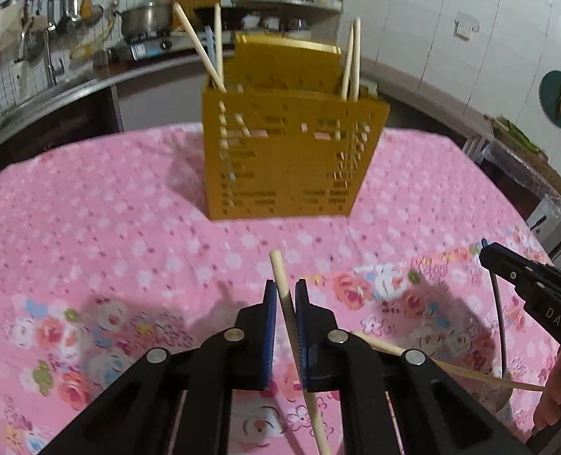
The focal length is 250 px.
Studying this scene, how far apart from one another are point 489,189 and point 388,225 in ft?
1.143

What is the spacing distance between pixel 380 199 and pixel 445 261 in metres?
0.111

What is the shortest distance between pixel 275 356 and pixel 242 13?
1436 millimetres

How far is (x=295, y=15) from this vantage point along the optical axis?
4.355 ft

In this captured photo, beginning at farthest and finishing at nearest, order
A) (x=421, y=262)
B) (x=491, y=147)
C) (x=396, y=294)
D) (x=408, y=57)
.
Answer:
(x=408, y=57) → (x=491, y=147) → (x=421, y=262) → (x=396, y=294)

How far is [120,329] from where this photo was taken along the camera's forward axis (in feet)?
0.500

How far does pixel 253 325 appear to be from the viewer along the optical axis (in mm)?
84

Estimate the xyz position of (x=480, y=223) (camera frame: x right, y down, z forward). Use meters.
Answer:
(0.314, -0.005, 0.302)

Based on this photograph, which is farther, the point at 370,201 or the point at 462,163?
the point at 462,163

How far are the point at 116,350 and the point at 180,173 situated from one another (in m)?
0.208

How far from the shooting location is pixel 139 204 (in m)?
0.239

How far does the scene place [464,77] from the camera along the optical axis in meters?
0.958

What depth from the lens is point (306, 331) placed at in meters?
0.080

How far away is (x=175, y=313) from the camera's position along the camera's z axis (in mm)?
172

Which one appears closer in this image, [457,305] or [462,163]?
[457,305]

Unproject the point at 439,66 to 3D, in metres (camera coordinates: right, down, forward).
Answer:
(0.945, -0.964, 1.034)

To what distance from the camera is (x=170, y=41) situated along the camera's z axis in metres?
0.721

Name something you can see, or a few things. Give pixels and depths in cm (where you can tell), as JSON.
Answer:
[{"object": "pale wooden chopstick", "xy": [281, 280]}, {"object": "slotted yellow holder", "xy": [289, 159], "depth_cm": 20.4}, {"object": "pink floral tablecloth", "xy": [103, 220], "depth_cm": 21.7}]
